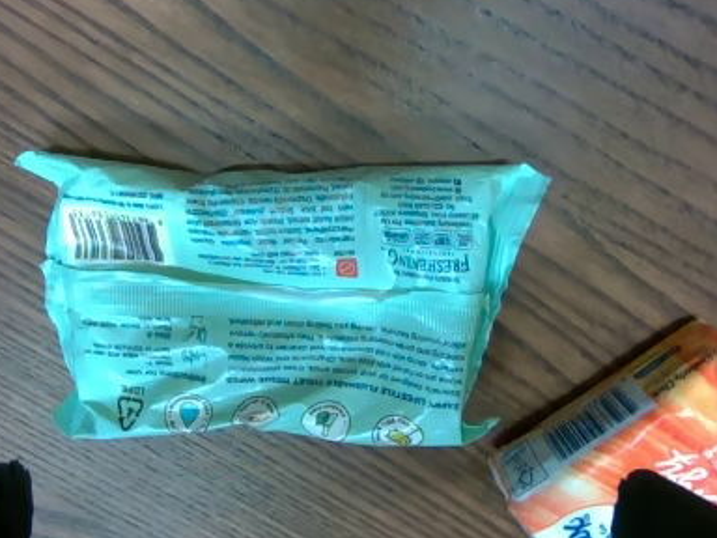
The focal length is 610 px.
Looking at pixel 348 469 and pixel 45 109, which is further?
pixel 348 469

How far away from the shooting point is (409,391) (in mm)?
151

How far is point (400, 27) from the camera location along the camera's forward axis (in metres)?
0.154

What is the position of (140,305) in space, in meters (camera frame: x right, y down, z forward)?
(-0.056, 0.009, 0.154)

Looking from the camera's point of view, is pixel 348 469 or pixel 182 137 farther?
pixel 348 469

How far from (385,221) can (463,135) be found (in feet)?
0.125

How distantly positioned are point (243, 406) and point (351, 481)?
0.054 meters

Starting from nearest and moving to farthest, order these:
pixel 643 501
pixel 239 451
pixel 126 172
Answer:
pixel 643 501 < pixel 126 172 < pixel 239 451

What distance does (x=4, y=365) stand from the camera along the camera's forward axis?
0.179 metres

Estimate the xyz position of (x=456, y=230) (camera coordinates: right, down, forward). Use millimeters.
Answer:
(23, -9, 145)

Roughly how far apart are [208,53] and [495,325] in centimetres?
10.9

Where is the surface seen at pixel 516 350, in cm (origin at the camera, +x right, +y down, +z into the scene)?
(4.6, 2.4, 18.0)

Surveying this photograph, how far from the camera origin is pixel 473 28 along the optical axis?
15.5cm

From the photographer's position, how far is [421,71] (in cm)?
15.7

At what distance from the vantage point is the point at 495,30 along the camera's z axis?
0.155 metres

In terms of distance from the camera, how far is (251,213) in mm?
143

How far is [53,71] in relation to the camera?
155 mm

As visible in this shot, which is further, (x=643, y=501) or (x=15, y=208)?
(x=15, y=208)

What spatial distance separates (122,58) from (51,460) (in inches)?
5.00

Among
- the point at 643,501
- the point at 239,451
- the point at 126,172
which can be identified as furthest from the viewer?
the point at 239,451

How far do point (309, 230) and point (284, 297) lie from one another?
1.9 cm

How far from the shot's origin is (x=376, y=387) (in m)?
0.154

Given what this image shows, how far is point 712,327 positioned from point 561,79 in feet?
0.260
